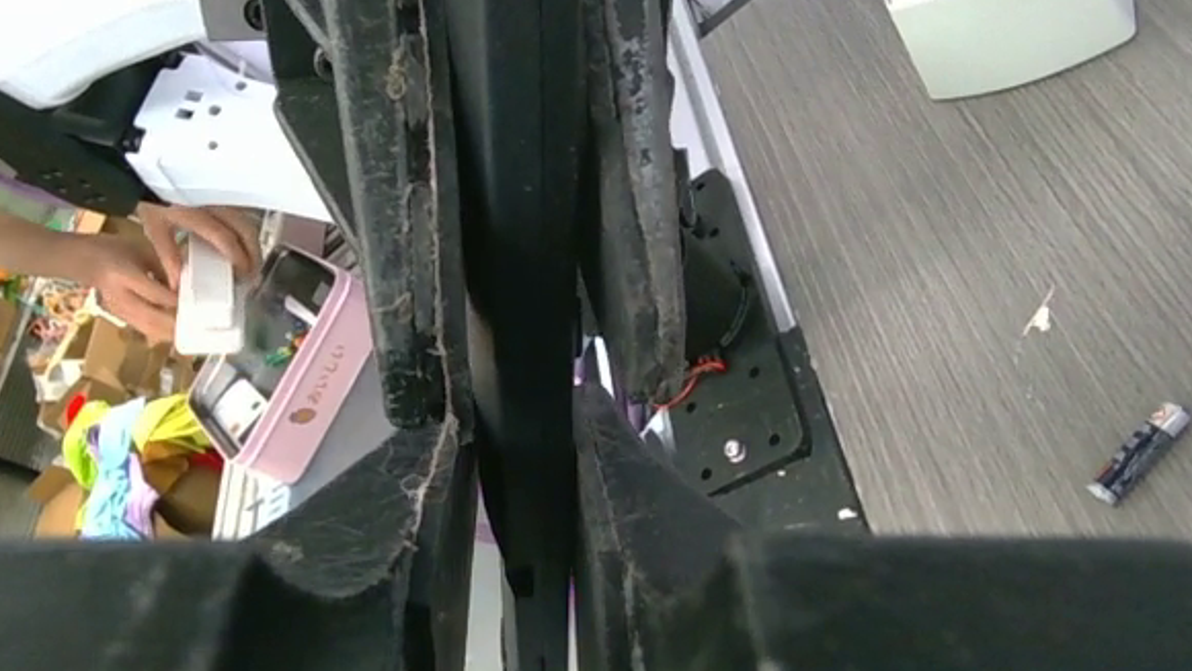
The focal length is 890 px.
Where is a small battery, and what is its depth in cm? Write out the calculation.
Position in the image: (1149, 442)
Edges: (1100, 498), (1183, 407)
Span in pixels = sqrt((1183 - 1100)^2 + (498 - 407)^2) = 123 px
Actual span ≈ 4.3 cm
Distance from the camera = focal length * actual span / span in pixels = 890 * 4.3 / 123 = 31.1 cm
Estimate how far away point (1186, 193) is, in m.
0.35
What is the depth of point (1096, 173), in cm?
37.7
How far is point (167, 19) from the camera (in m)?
0.31
